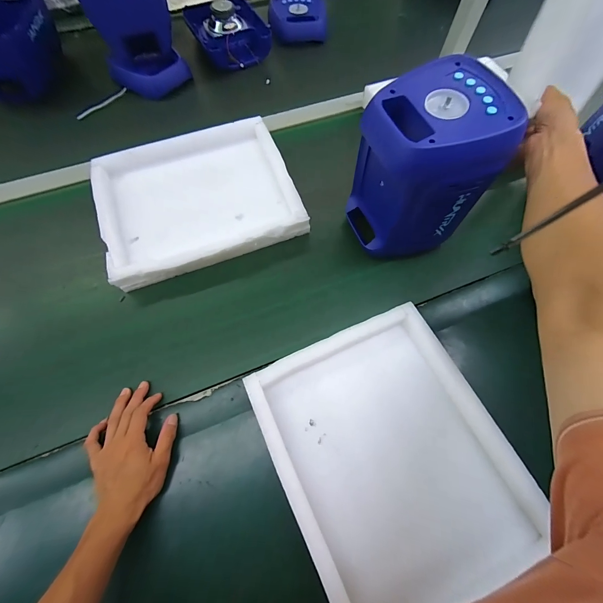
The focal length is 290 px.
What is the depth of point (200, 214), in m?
0.541
